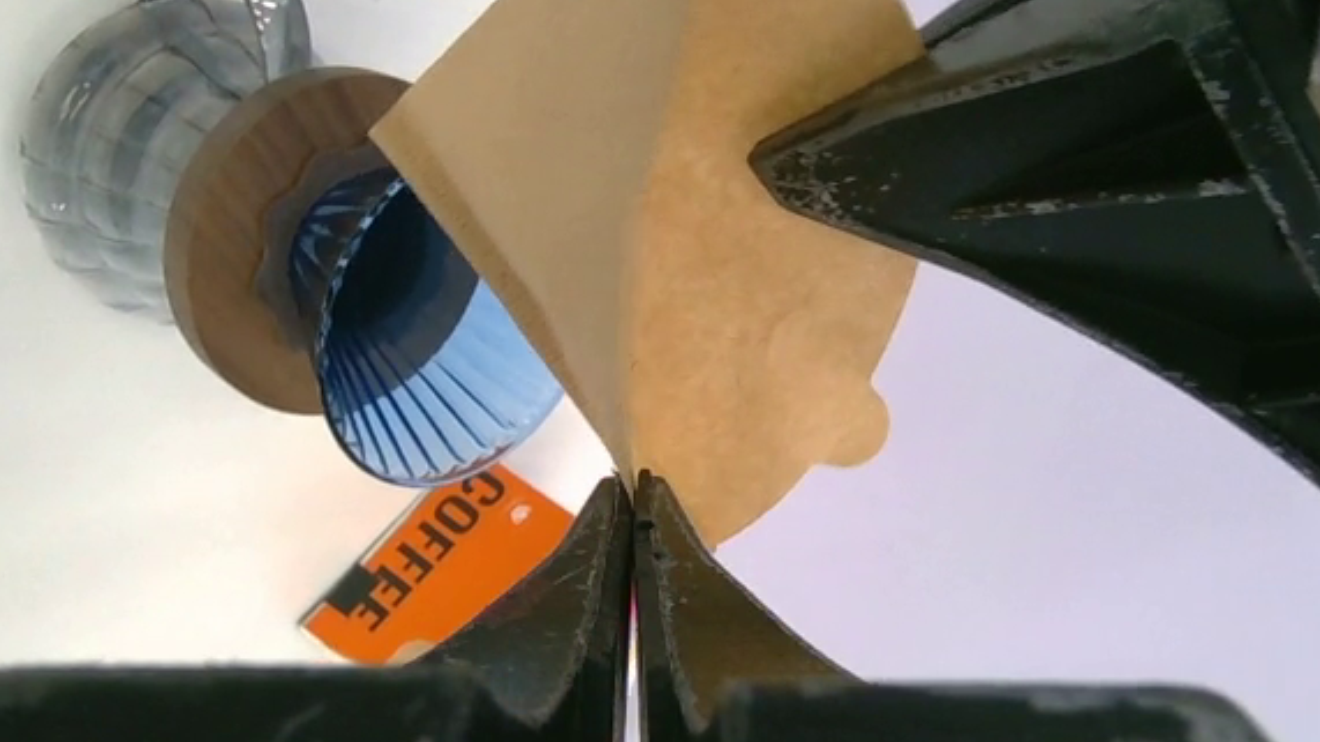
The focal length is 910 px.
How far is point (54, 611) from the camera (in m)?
0.338
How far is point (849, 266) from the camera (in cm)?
17.4
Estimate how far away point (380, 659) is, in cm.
43.2
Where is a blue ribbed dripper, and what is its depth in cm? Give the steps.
Location: (433, 384)
Opposite edges: (308, 215), (485, 463)
Apparent span = sqrt((485 - 308)^2 + (463 - 215)^2) = 305 px
Real span ≈ 8.3 cm
Depth = focal length * real span / apparent span = 910 * 8.3 / 305 = 24.8 cm
